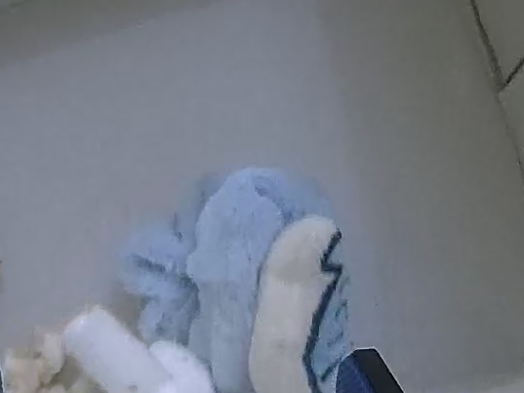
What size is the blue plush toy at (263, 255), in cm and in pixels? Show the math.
Actual span ≈ 6.8 cm
Edges: (210, 368), (300, 179)
Span in the image = √((300 − 210)² + (368 − 179)²) = 209 px
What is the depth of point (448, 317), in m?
0.207
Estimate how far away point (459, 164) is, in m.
0.217
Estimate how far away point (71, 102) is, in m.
0.282
